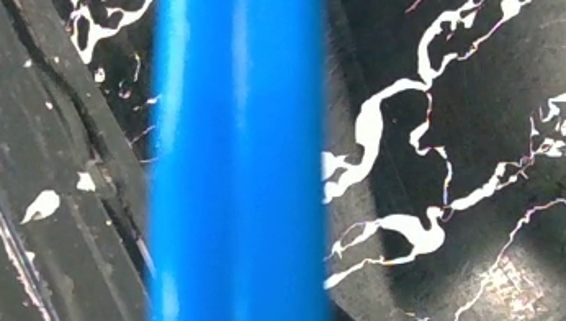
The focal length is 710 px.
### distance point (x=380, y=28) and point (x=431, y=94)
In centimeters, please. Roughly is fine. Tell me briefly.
Roughly 3 cm.

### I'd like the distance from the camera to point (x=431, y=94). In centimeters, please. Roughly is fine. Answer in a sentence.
It's about 28 cm away.

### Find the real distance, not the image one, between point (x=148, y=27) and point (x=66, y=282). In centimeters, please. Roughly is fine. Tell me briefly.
Just about 14 cm.

